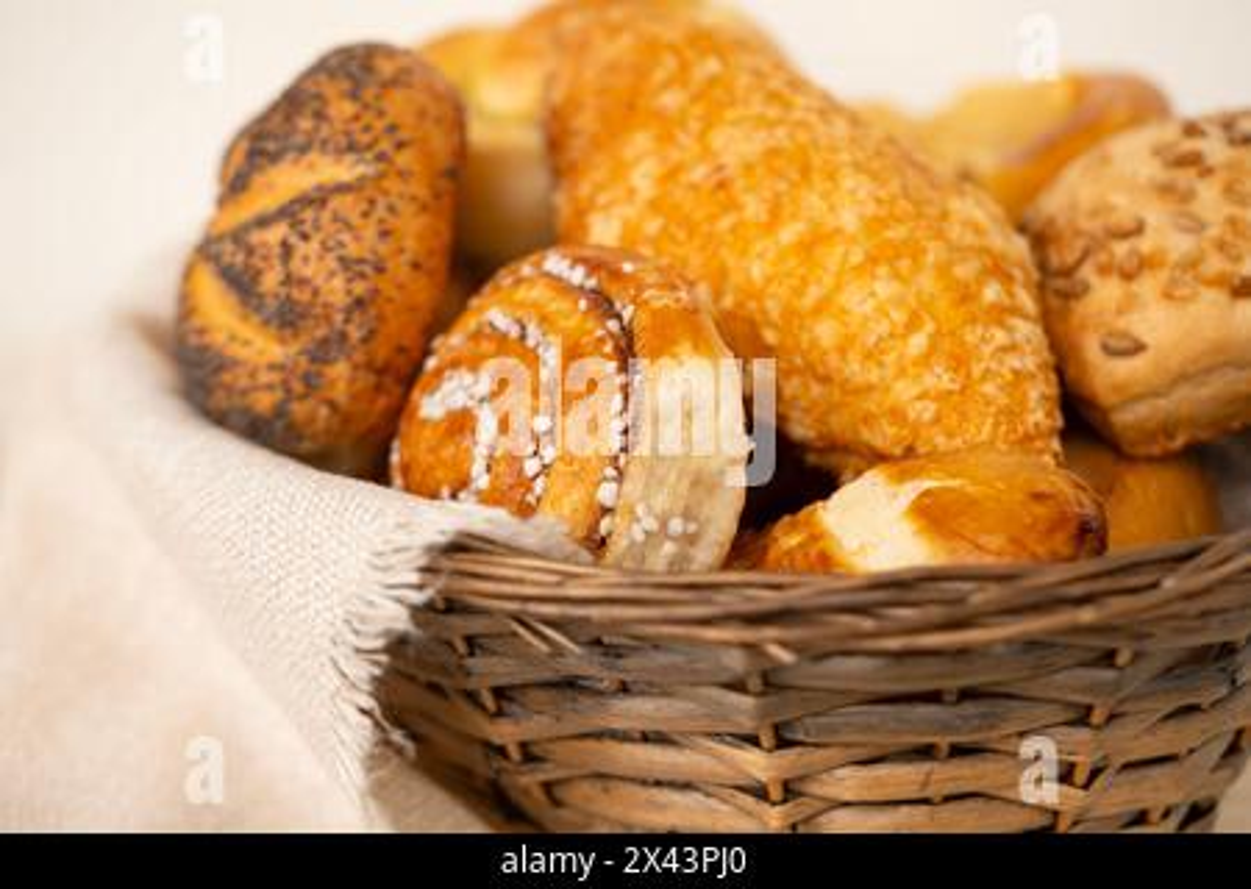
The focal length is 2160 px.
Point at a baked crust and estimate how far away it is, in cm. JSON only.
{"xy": [323, 262], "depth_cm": 46.3}
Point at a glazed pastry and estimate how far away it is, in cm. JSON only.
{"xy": [807, 243], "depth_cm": 44.1}
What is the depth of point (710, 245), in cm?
45.2
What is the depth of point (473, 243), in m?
0.517
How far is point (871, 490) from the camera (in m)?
0.408
